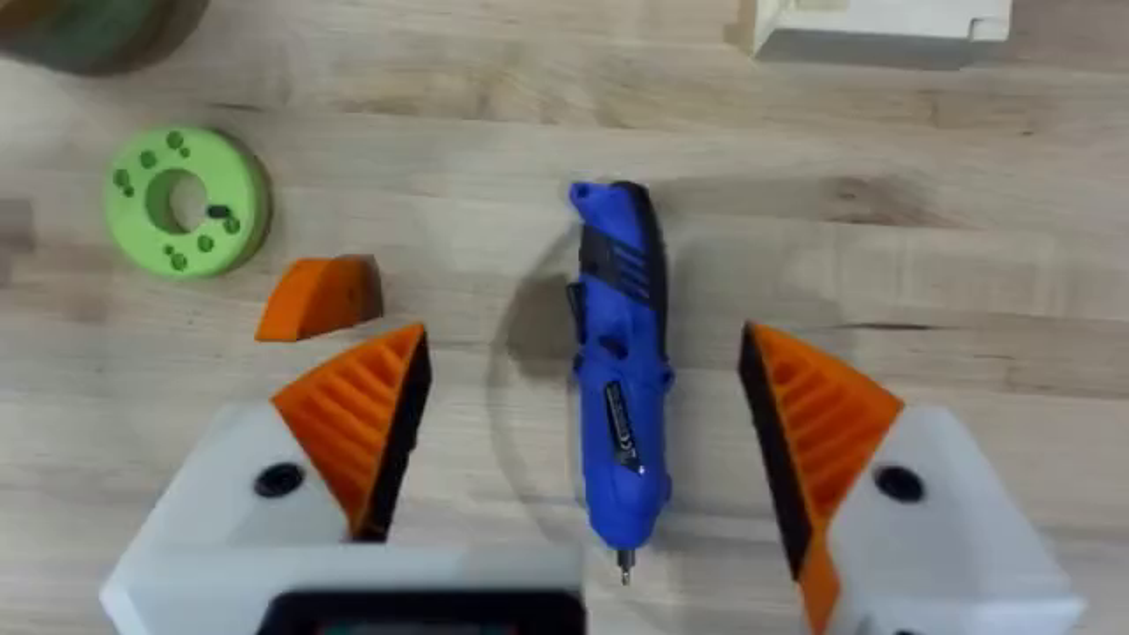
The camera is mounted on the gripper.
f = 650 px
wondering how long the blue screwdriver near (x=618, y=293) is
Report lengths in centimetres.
Approx. 21.4 cm
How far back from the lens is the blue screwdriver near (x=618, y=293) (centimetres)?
Approx. 34.2 cm
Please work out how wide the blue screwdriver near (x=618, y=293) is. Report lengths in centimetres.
Approx. 5.1 cm
